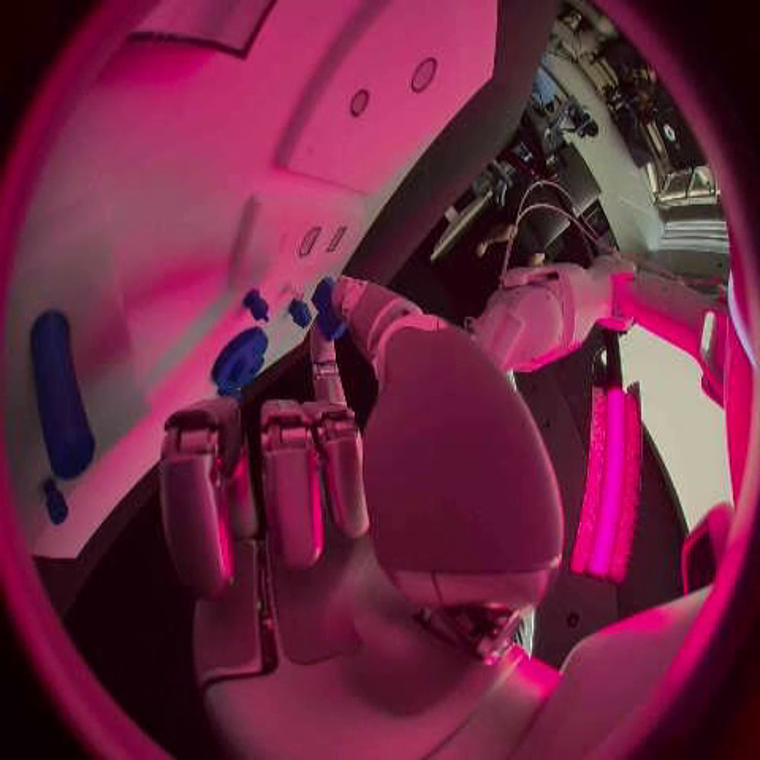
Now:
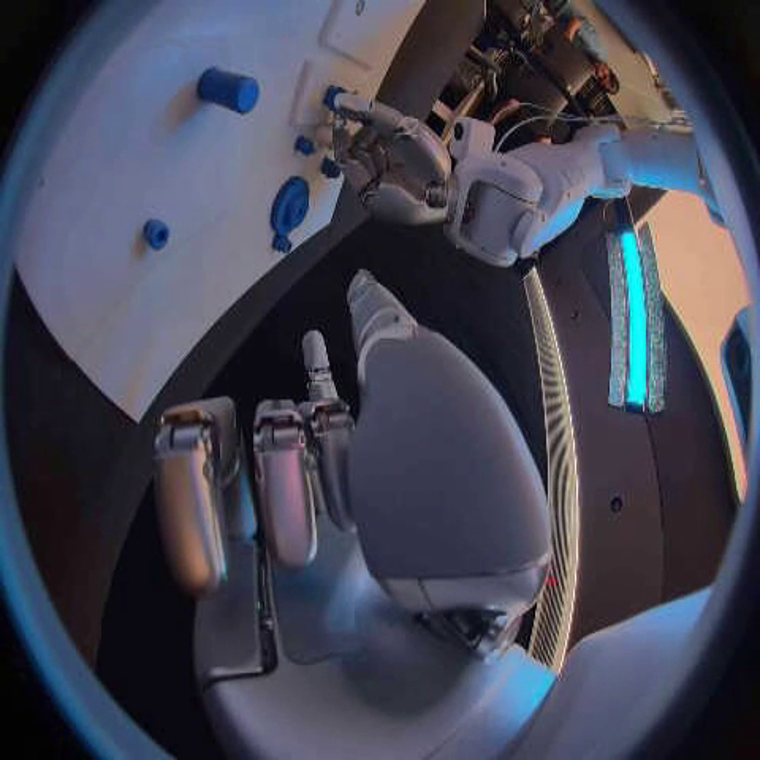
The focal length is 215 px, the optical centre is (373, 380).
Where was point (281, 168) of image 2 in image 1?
[222, 331]
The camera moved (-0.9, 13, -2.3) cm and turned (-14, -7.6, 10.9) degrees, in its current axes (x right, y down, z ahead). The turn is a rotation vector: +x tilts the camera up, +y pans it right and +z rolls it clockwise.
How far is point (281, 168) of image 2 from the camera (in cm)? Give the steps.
Match in image 1: (222, 331)
Lens distortion: too large to triangulate
Depth by eye: about 16.6 cm
